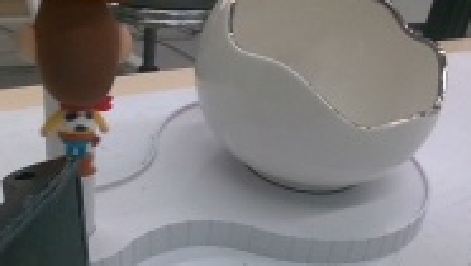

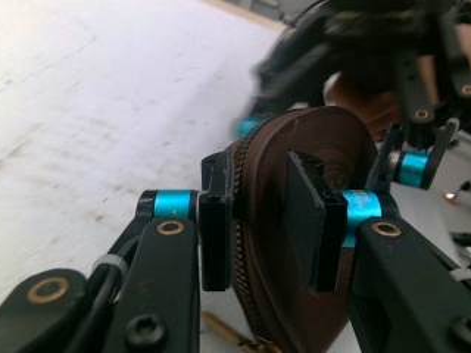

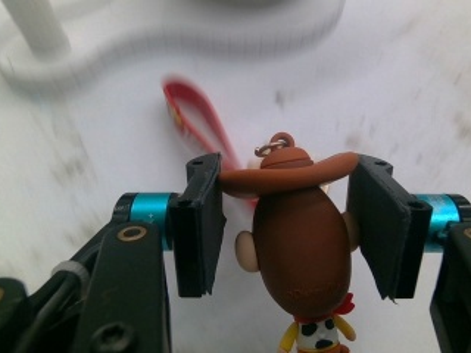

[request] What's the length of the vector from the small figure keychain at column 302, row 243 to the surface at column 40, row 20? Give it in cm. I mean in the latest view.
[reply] Around 18 cm.
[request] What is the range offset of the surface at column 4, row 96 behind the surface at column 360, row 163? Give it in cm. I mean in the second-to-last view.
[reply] Around 3 cm.
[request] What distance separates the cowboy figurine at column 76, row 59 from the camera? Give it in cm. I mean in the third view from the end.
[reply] Around 20 cm.
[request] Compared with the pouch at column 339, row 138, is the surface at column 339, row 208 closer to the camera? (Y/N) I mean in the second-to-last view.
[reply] Y.
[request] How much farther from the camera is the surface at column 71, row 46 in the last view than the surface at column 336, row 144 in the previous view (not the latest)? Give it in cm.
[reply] 4 cm.
